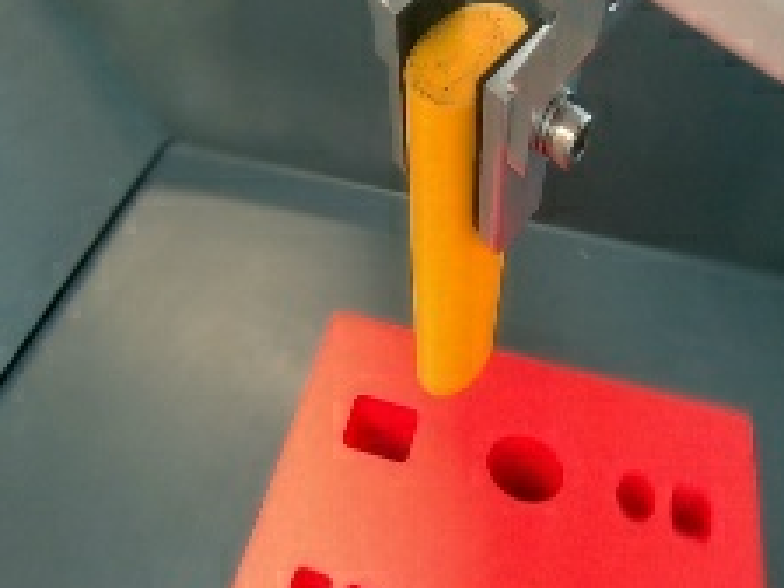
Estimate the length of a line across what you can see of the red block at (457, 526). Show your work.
Actual size ~ 23.4 cm
Edge pixels: (257, 526), (757, 526)
Apparent size = 757 - 257 = 500 px
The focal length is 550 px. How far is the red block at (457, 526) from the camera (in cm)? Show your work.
Distance = focal length * actual size / apparent size = 550 * 23.4 / 500 = 25.7 cm
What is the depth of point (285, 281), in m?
0.401
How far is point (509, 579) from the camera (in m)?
0.244
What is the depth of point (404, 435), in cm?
30.7
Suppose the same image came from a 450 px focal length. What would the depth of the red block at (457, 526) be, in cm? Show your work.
Distance = focal length * actual size / apparent size = 450 * 23.4 / 500 = 21.1 cm
